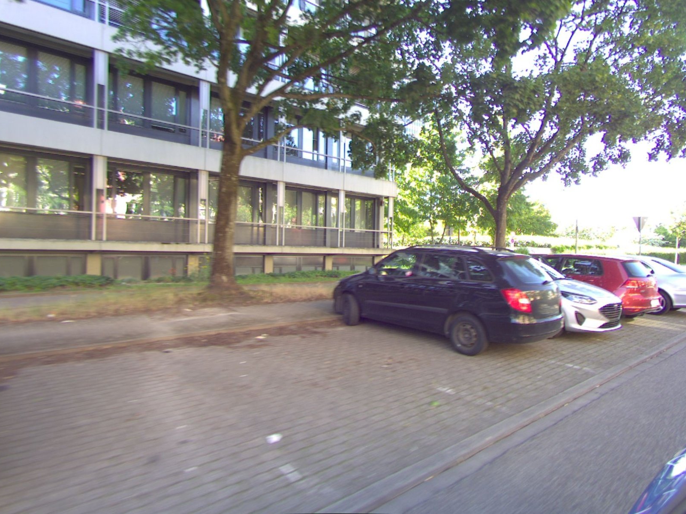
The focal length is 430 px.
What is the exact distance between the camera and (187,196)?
1800 cm

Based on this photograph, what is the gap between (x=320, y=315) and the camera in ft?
26.3

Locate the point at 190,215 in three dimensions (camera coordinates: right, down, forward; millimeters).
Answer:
(-6526, -1727, 18096)

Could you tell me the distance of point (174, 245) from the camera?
1644 cm

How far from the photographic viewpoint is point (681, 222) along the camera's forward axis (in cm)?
3638

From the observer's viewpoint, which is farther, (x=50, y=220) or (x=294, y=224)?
(x=294, y=224)

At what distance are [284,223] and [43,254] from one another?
9355 mm

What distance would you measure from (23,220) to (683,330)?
18.7 m

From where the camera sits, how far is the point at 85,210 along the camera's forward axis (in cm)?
1455

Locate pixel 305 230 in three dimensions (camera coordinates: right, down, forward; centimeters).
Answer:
(-195, -135, 2212)

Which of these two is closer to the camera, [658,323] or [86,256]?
[658,323]

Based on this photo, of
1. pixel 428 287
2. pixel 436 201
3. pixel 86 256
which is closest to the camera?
pixel 428 287

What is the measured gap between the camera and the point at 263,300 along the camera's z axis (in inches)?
364

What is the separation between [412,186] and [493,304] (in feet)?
80.3

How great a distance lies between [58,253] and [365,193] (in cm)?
1526

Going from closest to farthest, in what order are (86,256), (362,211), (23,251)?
1. (23,251)
2. (86,256)
3. (362,211)

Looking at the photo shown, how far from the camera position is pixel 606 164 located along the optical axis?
1764 cm

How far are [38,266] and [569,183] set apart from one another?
2150 cm

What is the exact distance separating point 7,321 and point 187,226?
471 inches

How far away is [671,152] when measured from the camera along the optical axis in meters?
15.7

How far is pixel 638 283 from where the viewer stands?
29.0 feet

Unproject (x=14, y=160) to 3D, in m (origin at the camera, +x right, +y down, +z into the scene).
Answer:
(-11.23, -3.17, 14.42)

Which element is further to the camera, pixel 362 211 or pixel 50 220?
pixel 362 211
